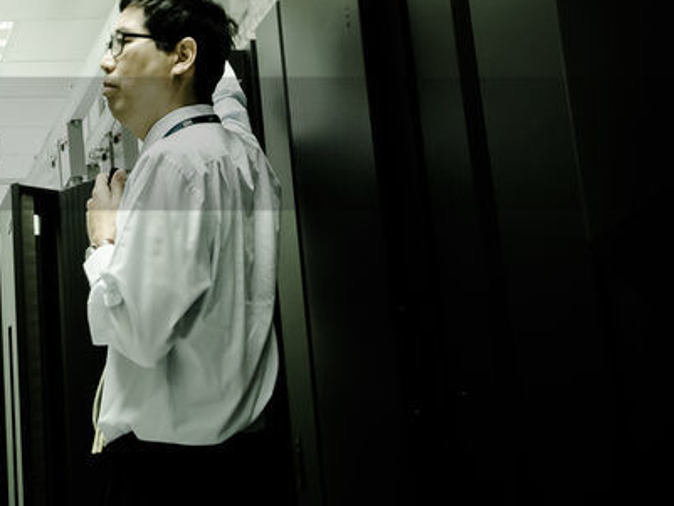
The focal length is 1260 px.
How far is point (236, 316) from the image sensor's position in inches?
84.2

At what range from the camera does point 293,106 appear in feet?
7.07

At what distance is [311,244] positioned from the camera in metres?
2.09

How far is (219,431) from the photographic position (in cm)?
209

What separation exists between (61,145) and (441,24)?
3.65 meters

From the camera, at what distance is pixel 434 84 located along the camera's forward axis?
1620 mm

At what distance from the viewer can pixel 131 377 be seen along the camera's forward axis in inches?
83.4

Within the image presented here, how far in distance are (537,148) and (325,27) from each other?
0.60 meters

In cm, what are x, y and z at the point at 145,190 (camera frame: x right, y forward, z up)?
(-32, 214, 10)

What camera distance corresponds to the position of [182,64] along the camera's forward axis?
7.71 feet

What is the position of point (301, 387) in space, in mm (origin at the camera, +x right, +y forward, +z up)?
(-62, 2147, -222)

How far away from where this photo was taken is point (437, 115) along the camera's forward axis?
1.62 m

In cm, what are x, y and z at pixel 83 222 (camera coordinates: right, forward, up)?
(-79, 389, 9)

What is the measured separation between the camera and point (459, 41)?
154 centimetres
